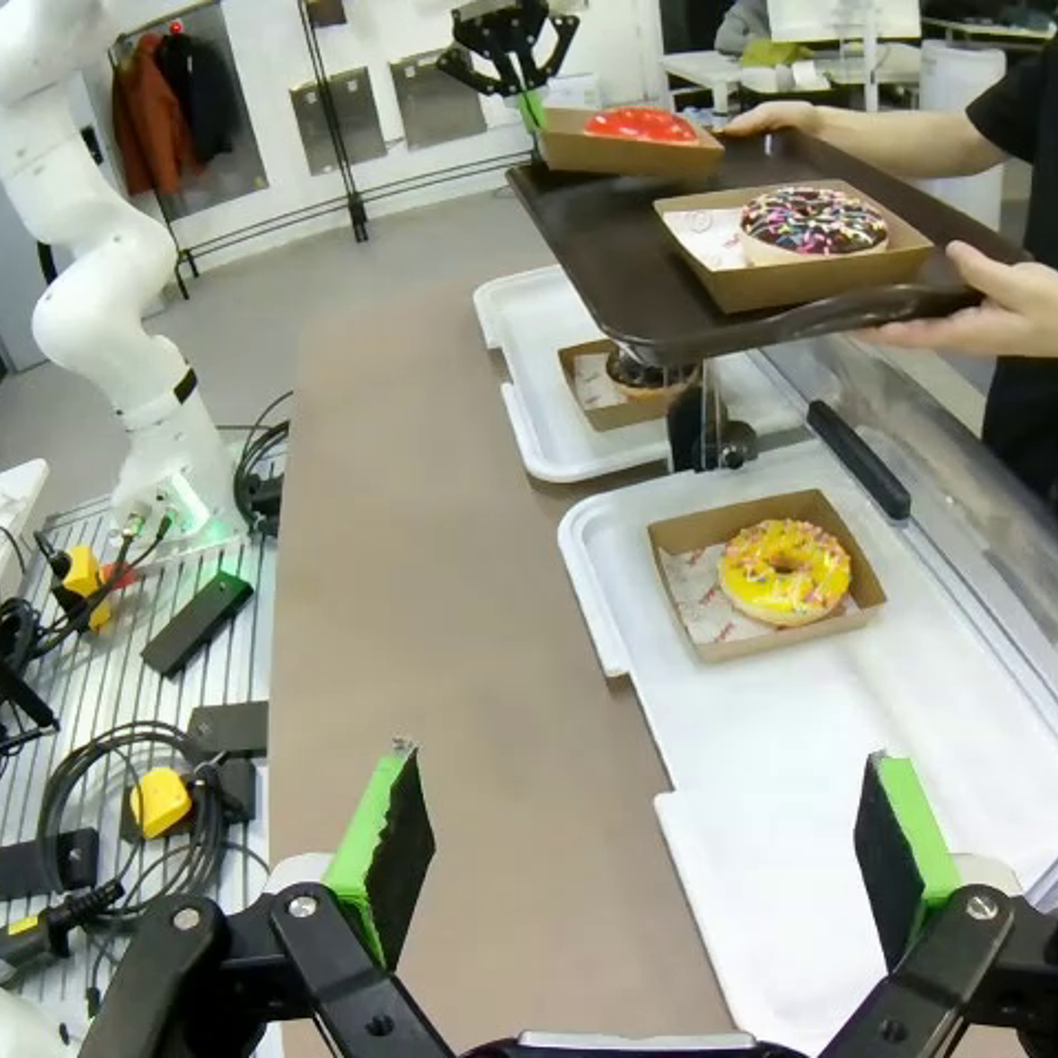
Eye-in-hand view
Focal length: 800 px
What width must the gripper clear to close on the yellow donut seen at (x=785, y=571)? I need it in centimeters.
9.4 centimeters.
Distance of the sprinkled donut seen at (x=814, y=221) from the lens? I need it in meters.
0.451 meters.
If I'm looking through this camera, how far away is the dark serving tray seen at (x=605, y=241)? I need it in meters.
0.530 meters.
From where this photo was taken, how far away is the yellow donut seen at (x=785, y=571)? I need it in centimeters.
56.8 centimeters.
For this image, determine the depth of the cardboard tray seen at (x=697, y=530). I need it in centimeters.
61.9 centimeters.
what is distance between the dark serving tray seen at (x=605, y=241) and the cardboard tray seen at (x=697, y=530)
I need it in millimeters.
230 millimeters.
